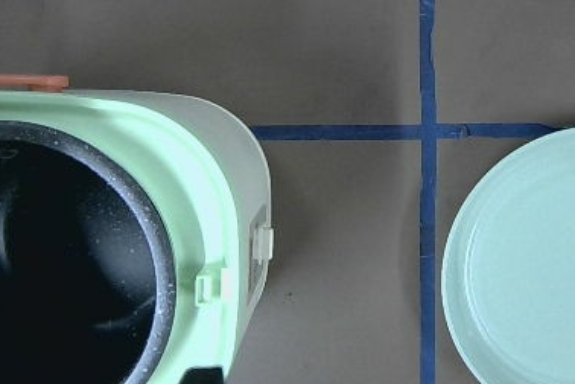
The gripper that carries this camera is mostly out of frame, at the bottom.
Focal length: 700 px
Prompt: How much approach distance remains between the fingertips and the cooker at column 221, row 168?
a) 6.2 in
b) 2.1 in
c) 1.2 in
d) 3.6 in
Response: a

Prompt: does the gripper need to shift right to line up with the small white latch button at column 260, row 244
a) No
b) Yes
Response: a

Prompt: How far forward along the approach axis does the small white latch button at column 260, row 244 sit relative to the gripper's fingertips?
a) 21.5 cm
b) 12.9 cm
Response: a

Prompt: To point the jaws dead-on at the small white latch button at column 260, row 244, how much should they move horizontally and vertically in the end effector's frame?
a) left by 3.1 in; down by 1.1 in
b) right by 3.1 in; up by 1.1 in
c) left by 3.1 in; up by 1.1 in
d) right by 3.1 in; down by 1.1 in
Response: a

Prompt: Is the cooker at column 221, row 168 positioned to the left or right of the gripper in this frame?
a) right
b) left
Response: b

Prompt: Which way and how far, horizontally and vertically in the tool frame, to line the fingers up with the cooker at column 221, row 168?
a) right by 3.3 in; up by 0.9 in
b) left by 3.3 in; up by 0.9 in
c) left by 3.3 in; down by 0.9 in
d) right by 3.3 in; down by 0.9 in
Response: b

